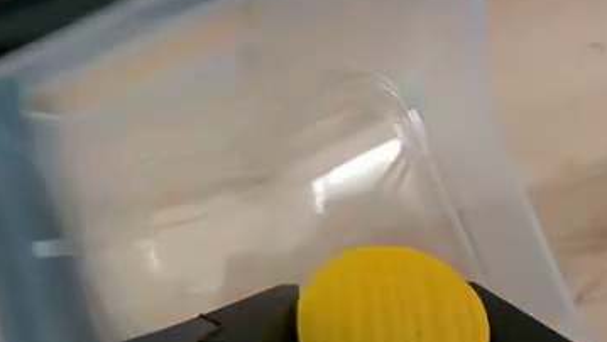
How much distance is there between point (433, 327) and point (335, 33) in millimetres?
128

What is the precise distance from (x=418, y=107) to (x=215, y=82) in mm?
69

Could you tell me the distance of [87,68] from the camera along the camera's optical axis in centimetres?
19.6

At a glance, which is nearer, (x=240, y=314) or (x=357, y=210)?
(x=240, y=314)

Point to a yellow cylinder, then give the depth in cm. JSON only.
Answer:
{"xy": [393, 330], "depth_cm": 8.4}

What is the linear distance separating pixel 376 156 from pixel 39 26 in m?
0.121

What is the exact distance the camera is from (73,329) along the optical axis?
18.5 centimetres

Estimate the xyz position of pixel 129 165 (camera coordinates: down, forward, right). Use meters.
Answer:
(-0.002, 0.192, -0.060)

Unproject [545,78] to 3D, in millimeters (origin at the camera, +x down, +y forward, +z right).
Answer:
(-30, 181, 80)

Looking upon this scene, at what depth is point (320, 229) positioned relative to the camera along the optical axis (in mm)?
184

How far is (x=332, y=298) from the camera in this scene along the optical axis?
0.089 meters

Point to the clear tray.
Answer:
(198, 161)

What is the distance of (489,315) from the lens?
0.087 m

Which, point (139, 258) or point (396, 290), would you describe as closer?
point (396, 290)

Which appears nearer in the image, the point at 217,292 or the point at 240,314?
the point at 240,314

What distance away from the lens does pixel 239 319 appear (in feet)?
0.287

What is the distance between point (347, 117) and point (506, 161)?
0.055 m

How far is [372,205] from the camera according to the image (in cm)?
18.3

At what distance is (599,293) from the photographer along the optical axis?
0.174m
